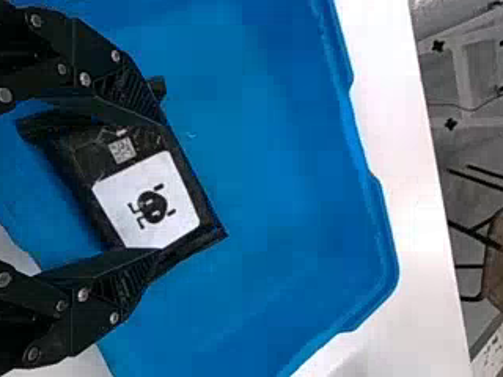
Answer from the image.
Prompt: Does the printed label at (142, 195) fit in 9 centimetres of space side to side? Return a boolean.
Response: true

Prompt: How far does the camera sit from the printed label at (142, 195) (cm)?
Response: approximately 23.6 centimetres

